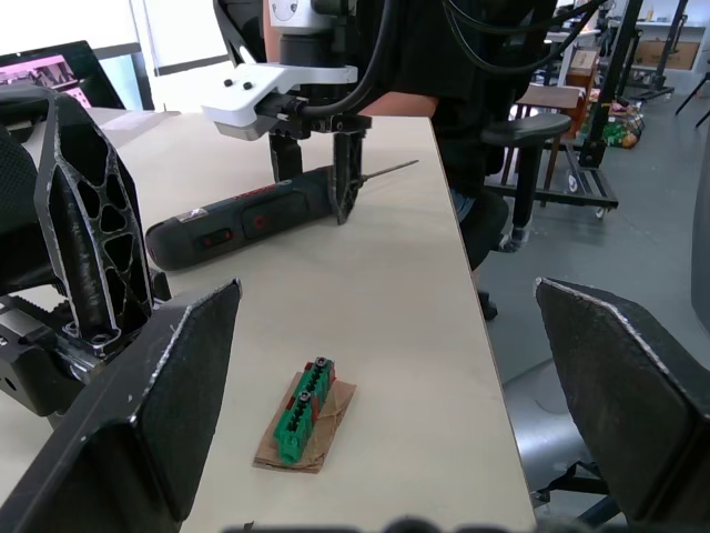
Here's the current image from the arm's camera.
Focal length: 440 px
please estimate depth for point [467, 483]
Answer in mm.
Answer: 167 mm
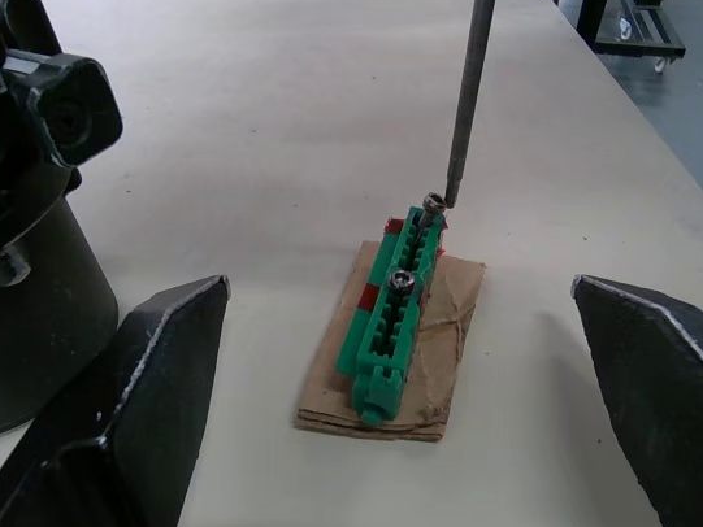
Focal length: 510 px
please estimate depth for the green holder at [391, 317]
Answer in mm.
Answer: 99 mm
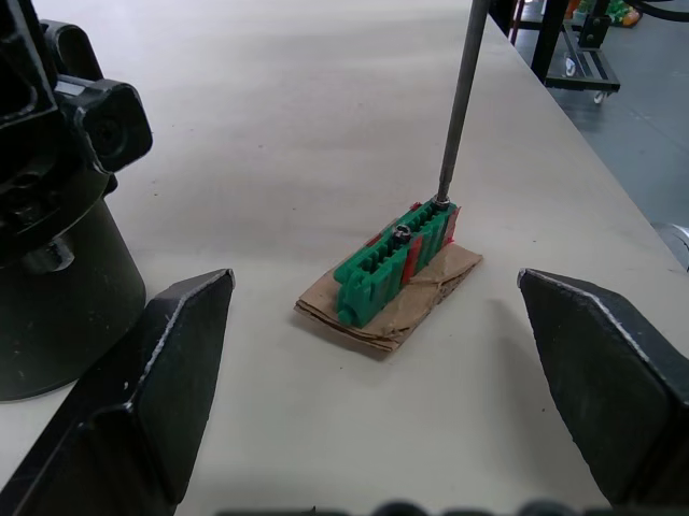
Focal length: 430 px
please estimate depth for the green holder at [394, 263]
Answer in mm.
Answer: 103 mm
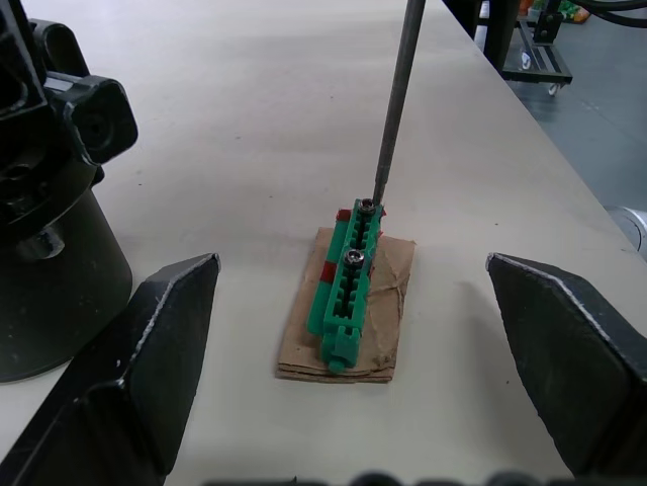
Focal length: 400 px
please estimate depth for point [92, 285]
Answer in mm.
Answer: 93 mm
